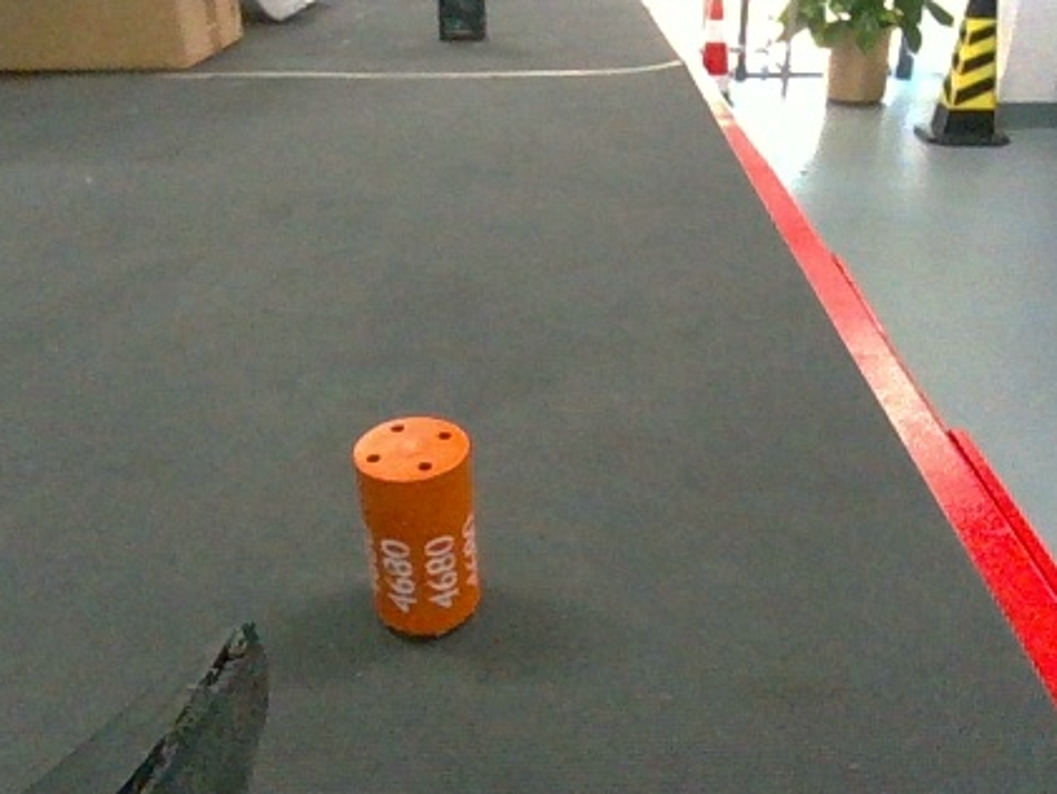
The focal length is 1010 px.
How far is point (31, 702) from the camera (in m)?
0.374
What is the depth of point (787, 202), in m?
0.889
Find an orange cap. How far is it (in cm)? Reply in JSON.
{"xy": [415, 486], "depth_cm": 36.7}
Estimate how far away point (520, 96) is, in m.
1.290
